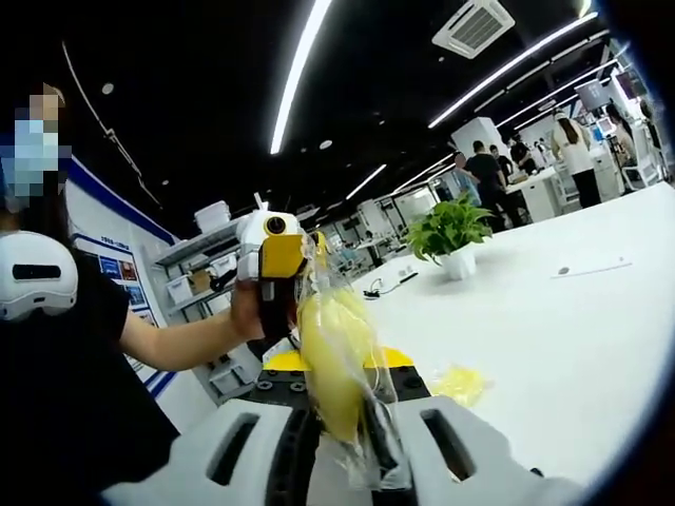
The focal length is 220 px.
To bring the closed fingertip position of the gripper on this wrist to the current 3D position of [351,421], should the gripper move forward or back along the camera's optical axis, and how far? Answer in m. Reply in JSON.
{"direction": "back", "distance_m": 0.061}

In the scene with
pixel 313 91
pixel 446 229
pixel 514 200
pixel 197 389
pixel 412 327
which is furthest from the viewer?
pixel 514 200

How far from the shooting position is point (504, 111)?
3976 millimetres

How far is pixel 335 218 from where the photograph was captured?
20.340ft

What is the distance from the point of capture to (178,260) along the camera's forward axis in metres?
2.255

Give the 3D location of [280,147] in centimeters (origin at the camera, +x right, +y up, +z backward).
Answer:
(-80.0, 138.5, -272.5)

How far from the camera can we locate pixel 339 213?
622.4 cm

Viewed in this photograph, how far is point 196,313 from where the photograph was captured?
8.554 ft

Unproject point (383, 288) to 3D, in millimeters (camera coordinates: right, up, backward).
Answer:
(262, -233, -1285)

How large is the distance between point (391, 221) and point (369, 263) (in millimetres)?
1333

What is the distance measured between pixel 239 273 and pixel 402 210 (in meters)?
6.118

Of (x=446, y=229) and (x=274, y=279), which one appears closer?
(x=274, y=279)

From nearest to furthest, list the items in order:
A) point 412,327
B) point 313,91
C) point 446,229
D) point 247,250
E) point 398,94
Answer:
1. point 247,250
2. point 412,327
3. point 446,229
4. point 313,91
5. point 398,94

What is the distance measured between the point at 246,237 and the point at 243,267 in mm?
68

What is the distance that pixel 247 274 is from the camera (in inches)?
6.39

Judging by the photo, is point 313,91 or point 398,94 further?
point 398,94

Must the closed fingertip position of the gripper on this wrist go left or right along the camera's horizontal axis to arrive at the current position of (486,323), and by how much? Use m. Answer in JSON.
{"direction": "right", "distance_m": 0.363}

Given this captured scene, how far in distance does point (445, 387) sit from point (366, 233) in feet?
19.528

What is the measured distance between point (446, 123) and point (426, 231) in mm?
5058

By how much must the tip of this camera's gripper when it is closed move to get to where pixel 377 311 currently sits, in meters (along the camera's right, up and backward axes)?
(0.161, -0.228, -0.844)

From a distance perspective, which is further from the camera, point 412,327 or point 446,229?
point 446,229

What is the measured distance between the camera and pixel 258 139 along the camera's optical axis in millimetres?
2701

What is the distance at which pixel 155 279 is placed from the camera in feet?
6.135

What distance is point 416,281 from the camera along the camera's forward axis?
1095 mm

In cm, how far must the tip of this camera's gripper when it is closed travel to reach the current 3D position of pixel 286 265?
6.3

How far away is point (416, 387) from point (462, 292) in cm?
75.7

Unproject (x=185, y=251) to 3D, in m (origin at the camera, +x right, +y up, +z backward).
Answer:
(-1.722, -0.028, -2.062)
